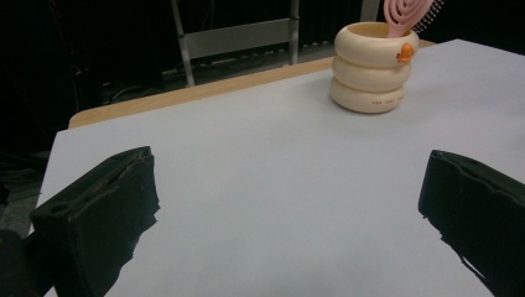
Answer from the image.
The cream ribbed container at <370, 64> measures 94 millimeters across.
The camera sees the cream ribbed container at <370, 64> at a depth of 320 millimeters.
